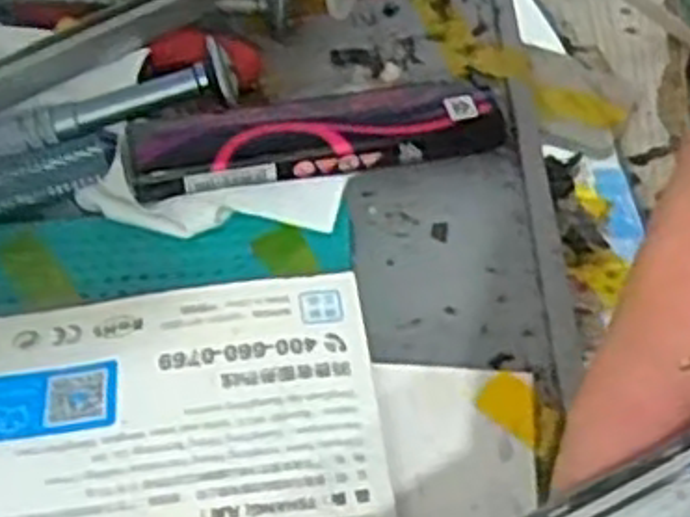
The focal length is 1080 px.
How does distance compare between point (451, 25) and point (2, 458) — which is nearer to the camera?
point (2, 458)

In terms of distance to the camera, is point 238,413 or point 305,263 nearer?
point 238,413

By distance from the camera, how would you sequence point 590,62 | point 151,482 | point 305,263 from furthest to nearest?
1. point 590,62
2. point 305,263
3. point 151,482

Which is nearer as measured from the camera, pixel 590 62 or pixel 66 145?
pixel 66 145

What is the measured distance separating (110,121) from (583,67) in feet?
0.38

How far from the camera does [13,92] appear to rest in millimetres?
240

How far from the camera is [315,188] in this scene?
0.22 m

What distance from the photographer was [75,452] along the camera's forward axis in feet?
0.59

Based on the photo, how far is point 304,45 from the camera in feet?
0.90

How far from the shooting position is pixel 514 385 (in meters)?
0.19

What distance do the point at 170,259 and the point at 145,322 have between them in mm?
24

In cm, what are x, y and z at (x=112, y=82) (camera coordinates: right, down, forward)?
(-5.4, -4.1, 24.9)

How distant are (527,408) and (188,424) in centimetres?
5.7

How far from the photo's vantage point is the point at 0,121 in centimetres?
23.9

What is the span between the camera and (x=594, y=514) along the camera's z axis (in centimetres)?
13.9

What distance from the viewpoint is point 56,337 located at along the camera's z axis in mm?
198

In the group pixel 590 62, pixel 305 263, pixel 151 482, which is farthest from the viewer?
pixel 590 62

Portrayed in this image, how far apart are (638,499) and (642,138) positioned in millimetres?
130

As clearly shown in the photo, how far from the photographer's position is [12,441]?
18.3 centimetres

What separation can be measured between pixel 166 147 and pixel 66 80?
38 mm

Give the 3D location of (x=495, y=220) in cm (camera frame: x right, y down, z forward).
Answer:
(3.2, -0.8, 22.7)

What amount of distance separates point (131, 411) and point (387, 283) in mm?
59

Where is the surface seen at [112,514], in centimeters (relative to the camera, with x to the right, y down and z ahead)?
(-3.6, 4.0, 17.4)
